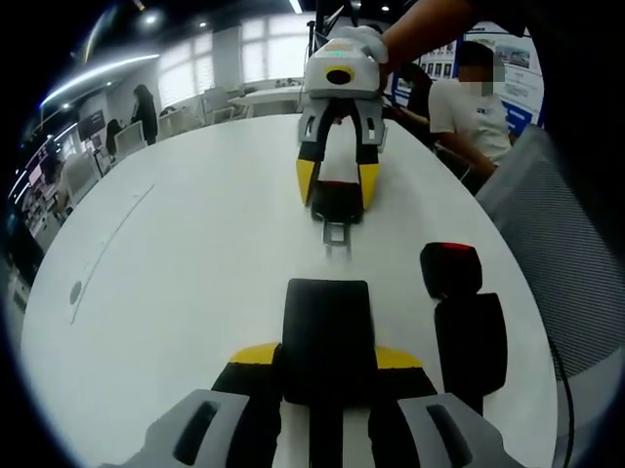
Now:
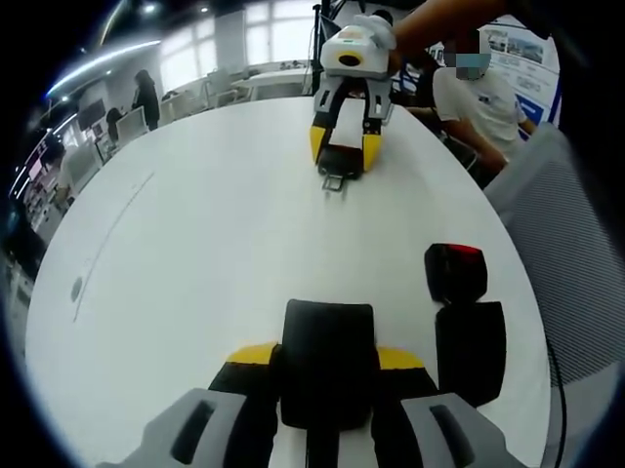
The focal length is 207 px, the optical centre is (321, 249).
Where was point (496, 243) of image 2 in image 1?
[489, 243]
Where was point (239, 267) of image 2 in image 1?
[239, 271]
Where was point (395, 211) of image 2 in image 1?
[388, 217]
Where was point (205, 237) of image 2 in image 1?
[205, 244]
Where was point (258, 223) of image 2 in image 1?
[257, 231]
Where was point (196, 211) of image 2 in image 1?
[196, 220]
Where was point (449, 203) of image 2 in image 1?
[441, 208]
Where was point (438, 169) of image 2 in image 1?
[430, 177]
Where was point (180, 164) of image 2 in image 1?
[179, 176]
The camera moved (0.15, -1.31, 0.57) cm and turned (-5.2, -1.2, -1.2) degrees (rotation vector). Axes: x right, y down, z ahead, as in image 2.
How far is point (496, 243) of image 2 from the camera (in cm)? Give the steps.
In image 1: (489, 243)
Lens distortion: too large to triangulate
Depth ≈ 18.4 cm
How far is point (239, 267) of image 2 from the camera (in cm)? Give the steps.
In image 1: (239, 271)
Lens distortion: small
Without the rotation = (239, 271) rotated by (5.2, 1.2, 1.2) degrees = (244, 250)
Disparity in y = 250 - 267 = -17 px
Pixels from centre = 250 - 249 = 1 px
Depth = (focal length * move down - pixels from centre * move ahead) / disparity = (207 * (-1.31) - 1 * 0.57) / (-17) = (-271.17 - 0.57) / (-17) = -271.74 / (-17) = 16.0 cm
